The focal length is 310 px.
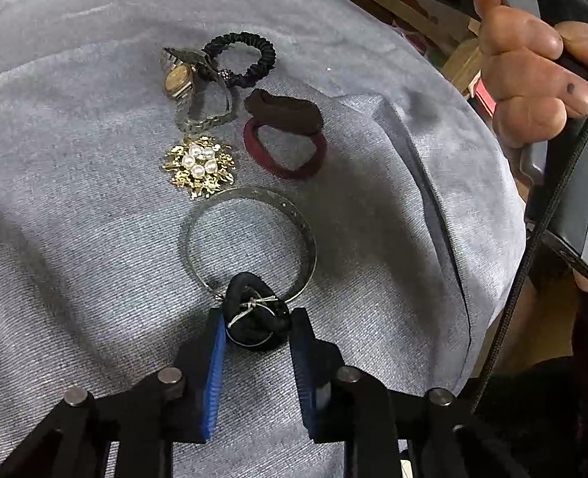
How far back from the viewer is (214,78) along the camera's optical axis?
0.611 ft

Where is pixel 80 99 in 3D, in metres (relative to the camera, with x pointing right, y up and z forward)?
(-0.139, 0.095, 0.153)

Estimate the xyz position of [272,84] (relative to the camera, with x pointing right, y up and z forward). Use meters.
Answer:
(-0.013, 0.112, 0.204)

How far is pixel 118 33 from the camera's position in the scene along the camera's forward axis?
0.200 m

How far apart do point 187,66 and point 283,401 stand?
206 mm

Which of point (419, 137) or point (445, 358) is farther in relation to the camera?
point (419, 137)

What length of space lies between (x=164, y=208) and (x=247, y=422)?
106mm

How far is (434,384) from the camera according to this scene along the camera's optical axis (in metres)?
0.151

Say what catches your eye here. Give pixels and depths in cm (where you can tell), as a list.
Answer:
- bangle [251,240]
- brooch [199,164]: 14.9 cm
- grey cloth [28,220]: 10.9 cm
- black tie [254,318]

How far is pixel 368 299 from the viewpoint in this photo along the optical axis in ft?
0.515

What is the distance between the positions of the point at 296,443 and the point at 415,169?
18.6 centimetres

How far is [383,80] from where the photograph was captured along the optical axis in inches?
11.90

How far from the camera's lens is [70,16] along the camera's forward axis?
205 mm

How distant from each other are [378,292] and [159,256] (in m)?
0.113

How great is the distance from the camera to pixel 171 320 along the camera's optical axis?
11.8 cm

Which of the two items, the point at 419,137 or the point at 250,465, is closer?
the point at 250,465

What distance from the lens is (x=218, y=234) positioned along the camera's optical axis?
0.469 feet

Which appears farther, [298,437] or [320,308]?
[320,308]
